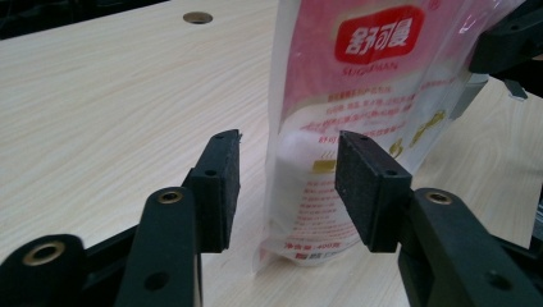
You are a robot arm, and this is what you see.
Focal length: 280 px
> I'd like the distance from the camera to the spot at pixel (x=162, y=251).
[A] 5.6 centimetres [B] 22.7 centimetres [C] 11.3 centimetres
A
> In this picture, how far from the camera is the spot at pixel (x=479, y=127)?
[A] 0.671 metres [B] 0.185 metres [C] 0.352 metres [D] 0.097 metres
C
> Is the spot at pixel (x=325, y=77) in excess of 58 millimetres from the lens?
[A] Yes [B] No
A
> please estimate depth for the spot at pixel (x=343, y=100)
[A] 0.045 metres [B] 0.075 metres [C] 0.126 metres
C
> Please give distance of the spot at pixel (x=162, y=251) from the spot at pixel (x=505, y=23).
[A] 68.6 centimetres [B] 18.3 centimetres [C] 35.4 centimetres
B
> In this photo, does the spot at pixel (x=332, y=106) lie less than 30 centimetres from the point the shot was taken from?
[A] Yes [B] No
A
